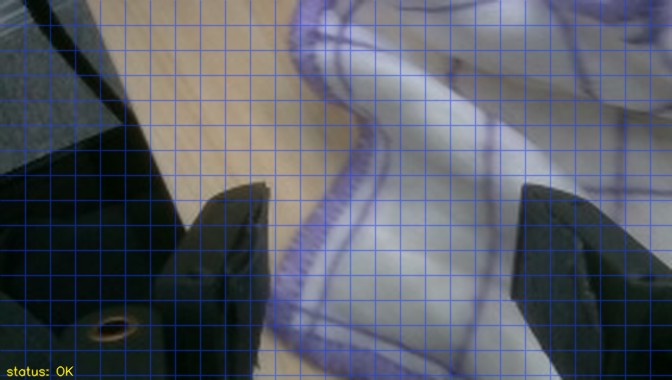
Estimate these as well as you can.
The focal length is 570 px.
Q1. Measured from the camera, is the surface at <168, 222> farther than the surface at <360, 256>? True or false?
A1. true

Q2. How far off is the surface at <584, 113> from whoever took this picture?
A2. 144 millimeters

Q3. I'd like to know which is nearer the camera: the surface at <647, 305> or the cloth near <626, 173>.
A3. the surface at <647, 305>

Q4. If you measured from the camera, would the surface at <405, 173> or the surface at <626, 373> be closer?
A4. the surface at <626, 373>

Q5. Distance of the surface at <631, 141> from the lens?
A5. 139 millimeters

